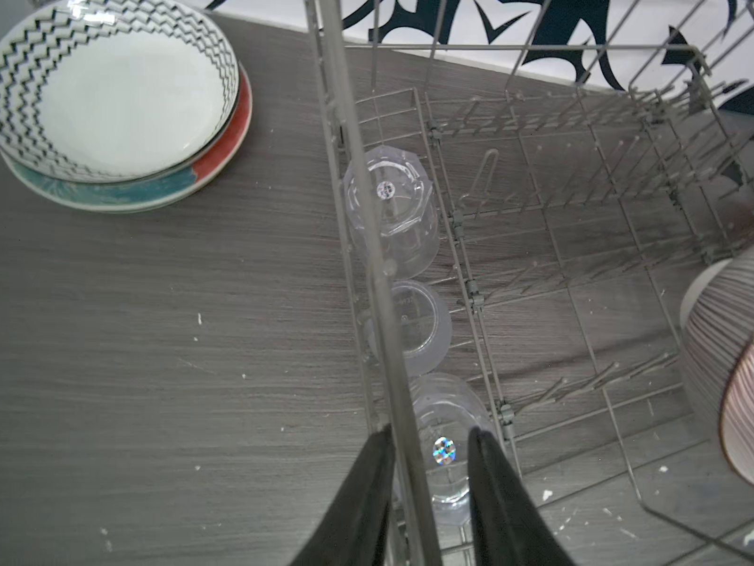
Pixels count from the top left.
Prompt: Is 230 mm more than the distance from the fingertips to the rack at 534,203?
Response: no

